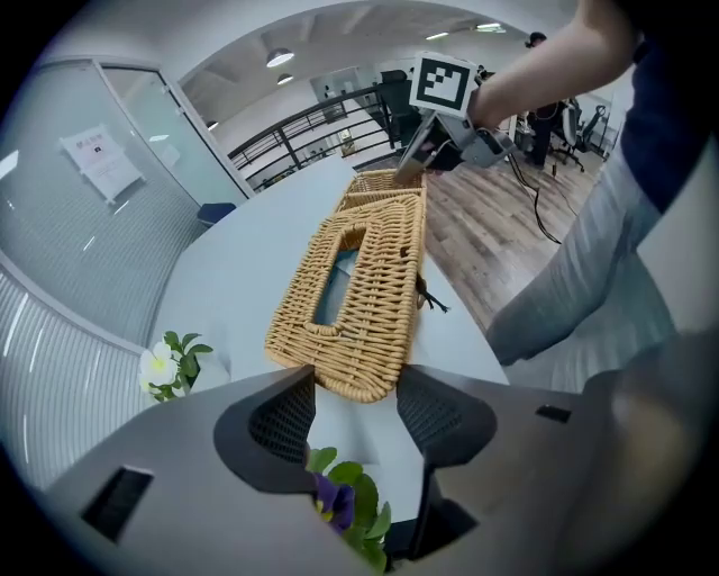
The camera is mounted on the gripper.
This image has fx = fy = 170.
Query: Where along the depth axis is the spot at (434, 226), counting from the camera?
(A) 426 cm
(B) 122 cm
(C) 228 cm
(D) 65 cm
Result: B
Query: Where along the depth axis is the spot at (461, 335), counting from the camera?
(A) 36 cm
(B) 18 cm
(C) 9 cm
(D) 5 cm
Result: B
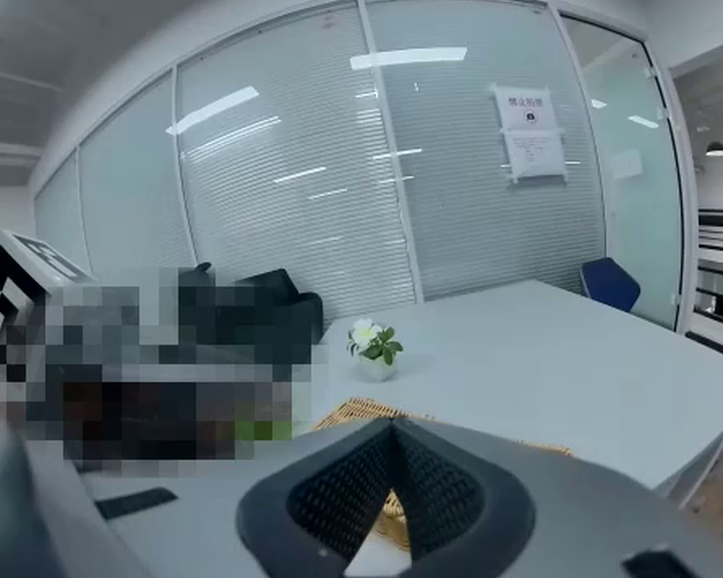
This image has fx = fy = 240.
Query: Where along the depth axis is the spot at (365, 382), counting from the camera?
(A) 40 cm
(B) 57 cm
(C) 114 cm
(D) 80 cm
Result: B
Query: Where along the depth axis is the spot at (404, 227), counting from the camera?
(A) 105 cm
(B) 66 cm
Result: A
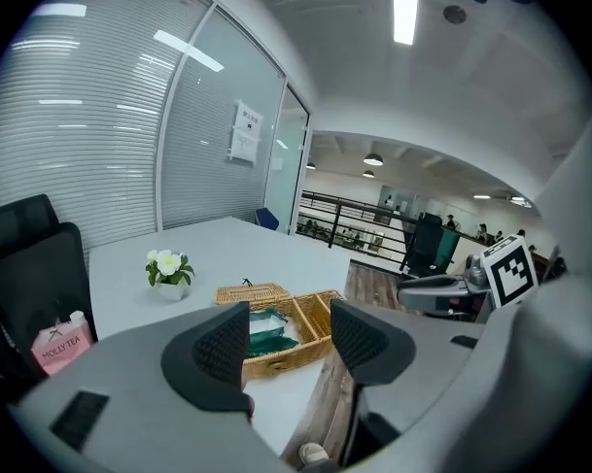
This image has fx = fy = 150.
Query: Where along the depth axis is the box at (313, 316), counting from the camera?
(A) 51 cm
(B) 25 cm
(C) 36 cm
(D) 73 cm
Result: C
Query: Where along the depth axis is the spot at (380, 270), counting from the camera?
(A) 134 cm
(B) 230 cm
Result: B
